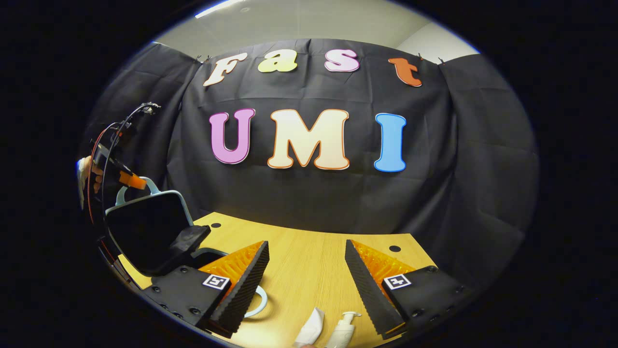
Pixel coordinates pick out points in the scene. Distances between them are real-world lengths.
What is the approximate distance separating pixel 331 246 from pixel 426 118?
33.76 inches

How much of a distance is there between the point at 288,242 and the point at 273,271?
0.626ft

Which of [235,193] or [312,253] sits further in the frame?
[235,193]

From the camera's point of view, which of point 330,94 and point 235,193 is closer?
point 330,94

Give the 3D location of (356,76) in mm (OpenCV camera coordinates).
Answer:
(247, -602, 618)

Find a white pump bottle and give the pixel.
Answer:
(344, 328)

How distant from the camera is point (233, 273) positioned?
0.252 feet

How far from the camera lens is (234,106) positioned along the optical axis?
67.5 centimetres

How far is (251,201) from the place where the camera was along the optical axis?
745mm

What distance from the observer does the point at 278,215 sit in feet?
2.439

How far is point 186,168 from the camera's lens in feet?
2.463

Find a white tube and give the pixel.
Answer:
(310,328)

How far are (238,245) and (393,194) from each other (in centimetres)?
73.6

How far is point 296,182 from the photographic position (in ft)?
2.312

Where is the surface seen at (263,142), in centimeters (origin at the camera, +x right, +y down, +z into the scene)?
(-21.4, -19.0, 69.1)

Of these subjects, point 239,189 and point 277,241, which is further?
point 239,189

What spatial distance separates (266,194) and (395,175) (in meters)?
0.626

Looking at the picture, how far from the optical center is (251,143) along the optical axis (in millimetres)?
696

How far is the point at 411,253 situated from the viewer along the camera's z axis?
18.14 inches
